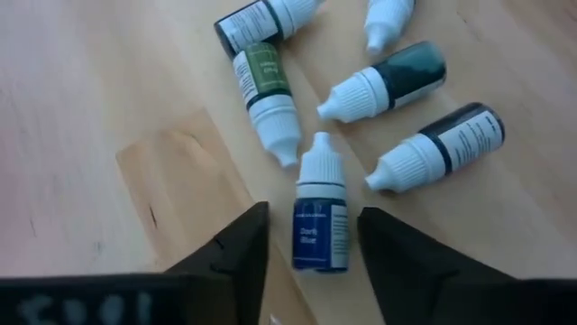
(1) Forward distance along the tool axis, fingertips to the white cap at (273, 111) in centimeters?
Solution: 0.8 centimeters
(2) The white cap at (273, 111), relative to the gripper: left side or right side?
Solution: left
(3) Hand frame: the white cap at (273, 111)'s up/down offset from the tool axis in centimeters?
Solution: 3.8 centimeters up
